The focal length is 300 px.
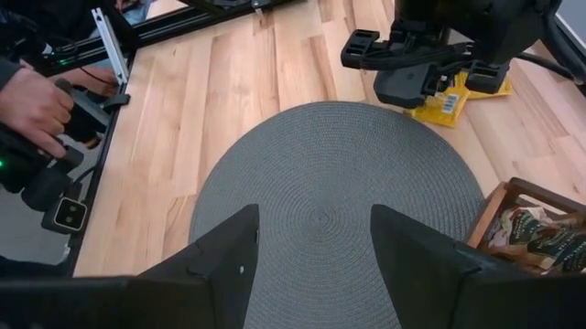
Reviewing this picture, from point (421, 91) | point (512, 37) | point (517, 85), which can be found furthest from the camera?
point (517, 85)

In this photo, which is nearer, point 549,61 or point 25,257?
point 549,61

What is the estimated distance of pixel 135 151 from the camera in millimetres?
525

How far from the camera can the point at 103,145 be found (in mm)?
554

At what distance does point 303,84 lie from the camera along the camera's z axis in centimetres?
49.5

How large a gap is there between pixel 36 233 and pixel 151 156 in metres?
0.207

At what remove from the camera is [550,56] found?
0.399m

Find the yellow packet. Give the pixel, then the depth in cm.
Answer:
[447, 103], 39.4 cm

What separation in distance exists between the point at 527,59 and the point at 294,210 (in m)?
0.376

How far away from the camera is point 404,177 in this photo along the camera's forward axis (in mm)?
371

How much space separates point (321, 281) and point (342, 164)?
0.498 ft

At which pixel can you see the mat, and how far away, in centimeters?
(330, 219), 37.0 centimeters

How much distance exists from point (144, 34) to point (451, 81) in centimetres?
65.9

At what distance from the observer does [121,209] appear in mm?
470

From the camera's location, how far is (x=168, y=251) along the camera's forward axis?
410 millimetres

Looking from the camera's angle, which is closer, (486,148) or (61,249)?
(486,148)

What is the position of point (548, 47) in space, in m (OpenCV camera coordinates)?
(0.355, -0.162, 0.403)

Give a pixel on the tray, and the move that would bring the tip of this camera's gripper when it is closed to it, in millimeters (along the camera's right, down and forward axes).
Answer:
(489,216), offset (179, 29, 170)

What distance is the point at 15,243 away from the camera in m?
0.460

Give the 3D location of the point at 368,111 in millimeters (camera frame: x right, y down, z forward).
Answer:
(114, -79, 432)
